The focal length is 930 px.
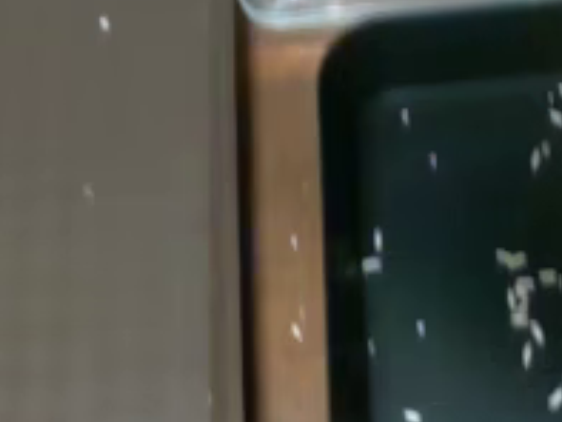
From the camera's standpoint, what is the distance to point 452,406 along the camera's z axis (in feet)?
1.040

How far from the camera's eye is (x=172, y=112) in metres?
0.378

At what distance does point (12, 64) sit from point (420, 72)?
0.571 ft

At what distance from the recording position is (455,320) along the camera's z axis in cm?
32.7

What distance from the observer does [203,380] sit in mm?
336

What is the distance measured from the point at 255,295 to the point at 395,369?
5.9 cm

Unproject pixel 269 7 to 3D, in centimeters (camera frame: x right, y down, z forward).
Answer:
(-0.4, -8.5, 38.3)

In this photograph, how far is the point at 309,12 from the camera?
381 millimetres

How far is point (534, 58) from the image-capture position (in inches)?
13.70

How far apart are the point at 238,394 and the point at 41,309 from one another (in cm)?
8.5

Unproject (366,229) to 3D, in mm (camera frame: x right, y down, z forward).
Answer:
(33, 7, 345)

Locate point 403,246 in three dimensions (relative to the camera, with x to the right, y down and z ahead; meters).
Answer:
(0.046, 0.013, 0.340)

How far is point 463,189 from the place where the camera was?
0.344 meters

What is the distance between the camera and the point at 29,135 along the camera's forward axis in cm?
38.6

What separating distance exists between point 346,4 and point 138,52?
89 millimetres

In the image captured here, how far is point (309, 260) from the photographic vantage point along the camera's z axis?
347 millimetres
